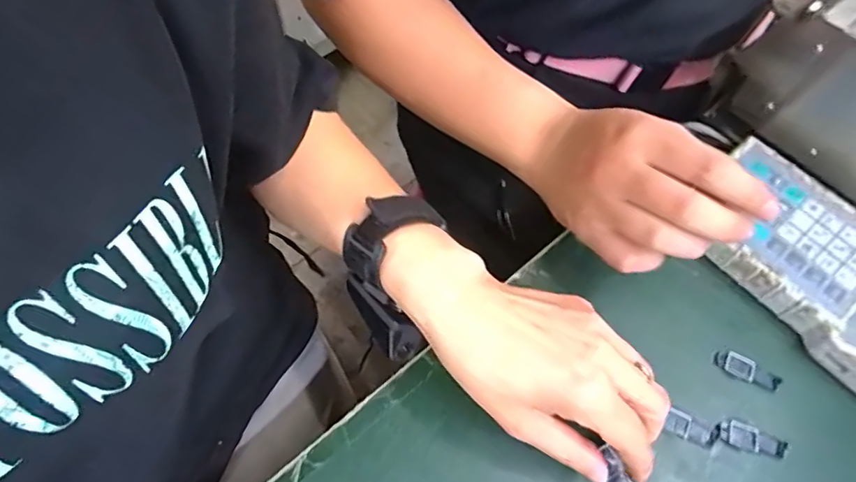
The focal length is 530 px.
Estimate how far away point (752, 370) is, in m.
0.34
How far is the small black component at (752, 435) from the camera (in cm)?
32.6
